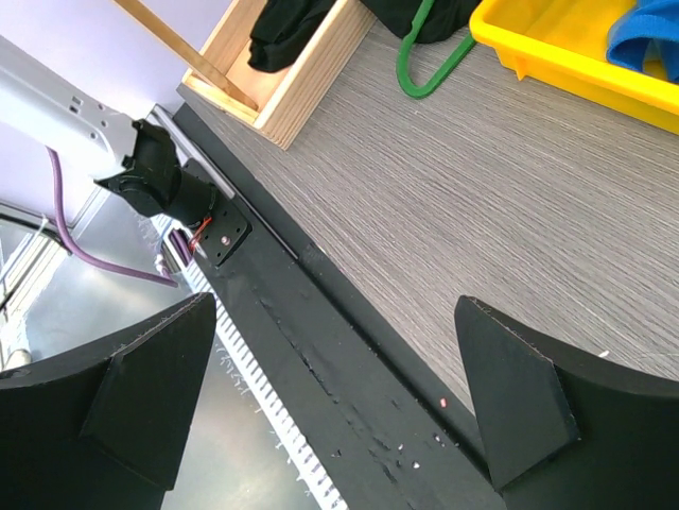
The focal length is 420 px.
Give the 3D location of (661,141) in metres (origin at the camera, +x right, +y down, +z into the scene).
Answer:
(0.238, -0.084, 0.305)

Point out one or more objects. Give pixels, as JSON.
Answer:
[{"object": "hanger", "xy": [417, 90]}]

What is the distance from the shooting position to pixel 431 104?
0.427 metres

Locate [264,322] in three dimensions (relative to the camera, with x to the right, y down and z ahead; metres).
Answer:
(-0.083, 0.074, 0.452)

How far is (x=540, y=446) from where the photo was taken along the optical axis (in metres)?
0.086

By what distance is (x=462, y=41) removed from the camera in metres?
0.424

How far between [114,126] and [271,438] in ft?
1.131

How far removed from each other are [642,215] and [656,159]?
1.74 inches

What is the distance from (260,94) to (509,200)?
0.389m

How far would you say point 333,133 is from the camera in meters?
0.490

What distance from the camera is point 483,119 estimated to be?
390 millimetres

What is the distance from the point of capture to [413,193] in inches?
15.96

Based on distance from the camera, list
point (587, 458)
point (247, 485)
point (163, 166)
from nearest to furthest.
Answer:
point (587, 458)
point (247, 485)
point (163, 166)

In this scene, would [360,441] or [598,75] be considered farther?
[360,441]

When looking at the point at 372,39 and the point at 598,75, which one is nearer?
the point at 598,75

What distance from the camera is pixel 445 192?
387 mm

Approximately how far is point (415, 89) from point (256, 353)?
327 millimetres

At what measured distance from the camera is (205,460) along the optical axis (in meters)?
0.438
